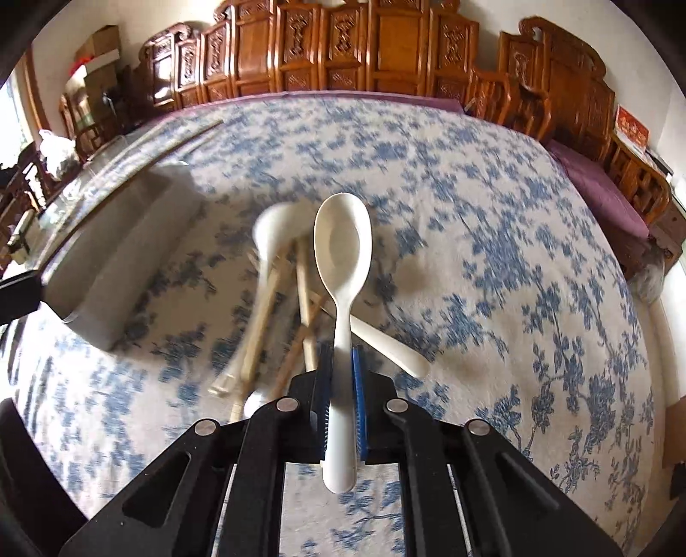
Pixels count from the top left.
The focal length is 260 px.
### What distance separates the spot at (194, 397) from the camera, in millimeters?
148

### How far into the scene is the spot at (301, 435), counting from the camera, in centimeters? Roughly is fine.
7

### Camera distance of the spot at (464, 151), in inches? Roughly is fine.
13

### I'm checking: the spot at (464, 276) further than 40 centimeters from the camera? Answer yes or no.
No.

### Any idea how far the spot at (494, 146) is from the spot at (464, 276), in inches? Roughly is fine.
14

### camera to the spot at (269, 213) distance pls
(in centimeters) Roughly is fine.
20

